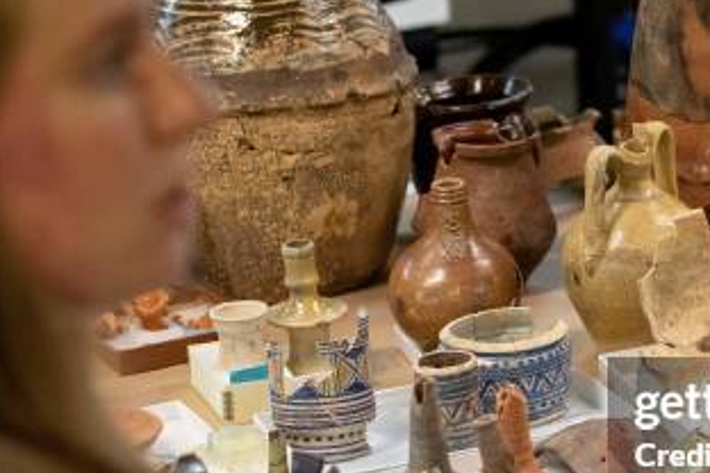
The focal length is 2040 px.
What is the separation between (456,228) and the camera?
2.37 meters

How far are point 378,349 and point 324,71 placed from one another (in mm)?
363

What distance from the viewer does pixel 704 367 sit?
2.09 m

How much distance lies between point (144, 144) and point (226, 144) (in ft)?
5.33

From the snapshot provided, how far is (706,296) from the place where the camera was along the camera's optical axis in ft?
7.31

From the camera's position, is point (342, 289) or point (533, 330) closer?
point (533, 330)

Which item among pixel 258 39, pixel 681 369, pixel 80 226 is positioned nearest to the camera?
pixel 80 226

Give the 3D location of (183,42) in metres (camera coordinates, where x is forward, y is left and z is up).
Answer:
(2.62, 0.22, 0.25)

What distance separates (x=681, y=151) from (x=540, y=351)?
1.63 ft

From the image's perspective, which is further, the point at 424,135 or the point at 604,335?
the point at 424,135

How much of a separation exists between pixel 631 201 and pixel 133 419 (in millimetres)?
620

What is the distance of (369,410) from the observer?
2.22 metres

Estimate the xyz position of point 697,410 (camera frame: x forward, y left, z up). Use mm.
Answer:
(1970, -333, -170)

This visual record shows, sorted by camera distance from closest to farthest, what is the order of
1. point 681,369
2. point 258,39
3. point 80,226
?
1. point 80,226
2. point 681,369
3. point 258,39

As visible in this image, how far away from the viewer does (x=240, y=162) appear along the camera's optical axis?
2610mm

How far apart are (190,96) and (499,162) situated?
159 cm

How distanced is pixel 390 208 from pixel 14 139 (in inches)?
71.8

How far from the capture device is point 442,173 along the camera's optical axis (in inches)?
102

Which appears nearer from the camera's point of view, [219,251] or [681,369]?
[681,369]

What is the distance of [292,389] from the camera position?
7.25 feet

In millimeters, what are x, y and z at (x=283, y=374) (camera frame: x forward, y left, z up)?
(2220, 78, -149)

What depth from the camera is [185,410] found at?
2346 millimetres

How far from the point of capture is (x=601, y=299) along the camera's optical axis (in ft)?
7.69
